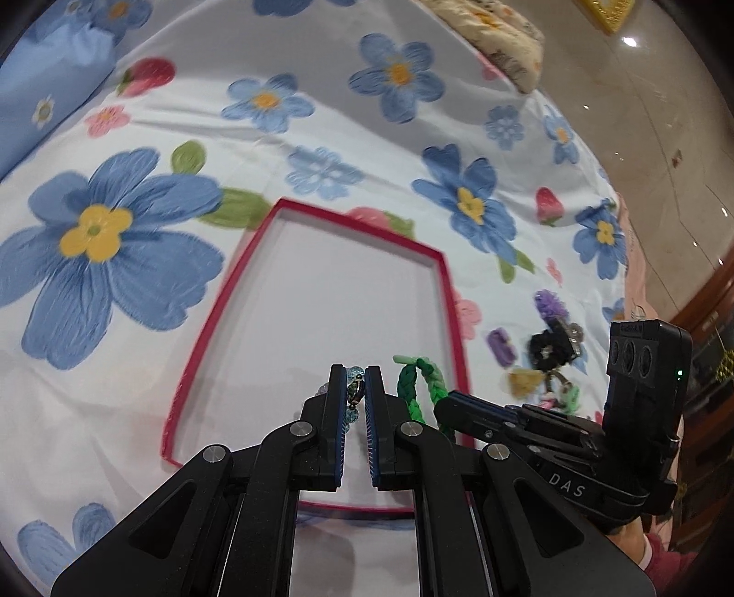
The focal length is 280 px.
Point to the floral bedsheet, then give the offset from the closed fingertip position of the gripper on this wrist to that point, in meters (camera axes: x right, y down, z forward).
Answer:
(320, 115), offset (-0.054, -0.340, 0.255)

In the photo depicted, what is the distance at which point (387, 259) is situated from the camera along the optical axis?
33.2cm

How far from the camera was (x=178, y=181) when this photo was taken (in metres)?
0.25

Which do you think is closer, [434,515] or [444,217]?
[434,515]

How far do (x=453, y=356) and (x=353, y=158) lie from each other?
33.0cm

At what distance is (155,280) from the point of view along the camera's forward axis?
19.2 centimetres

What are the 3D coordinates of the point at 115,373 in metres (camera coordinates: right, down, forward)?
(-0.162, 0.048, 0.137)

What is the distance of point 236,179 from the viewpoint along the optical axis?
0.30m

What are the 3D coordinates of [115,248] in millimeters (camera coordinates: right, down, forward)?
(-215, -49, 184)

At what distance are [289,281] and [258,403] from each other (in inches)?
4.70

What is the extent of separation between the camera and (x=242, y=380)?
0.608ft

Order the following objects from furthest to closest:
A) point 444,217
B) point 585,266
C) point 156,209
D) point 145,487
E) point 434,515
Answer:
point 585,266 > point 444,217 > point 156,209 > point 145,487 > point 434,515

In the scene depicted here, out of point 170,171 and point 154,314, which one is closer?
point 154,314

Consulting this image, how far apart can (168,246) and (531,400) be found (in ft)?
1.43

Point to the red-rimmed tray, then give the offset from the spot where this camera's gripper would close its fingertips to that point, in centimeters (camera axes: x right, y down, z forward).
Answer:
(447, 294), offset (10.4, -4.5, 17.5)

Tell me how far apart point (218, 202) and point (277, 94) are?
0.24 metres

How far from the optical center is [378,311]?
0.910 ft

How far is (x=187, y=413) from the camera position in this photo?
15.1 cm

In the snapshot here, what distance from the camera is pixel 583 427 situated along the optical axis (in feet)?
0.38
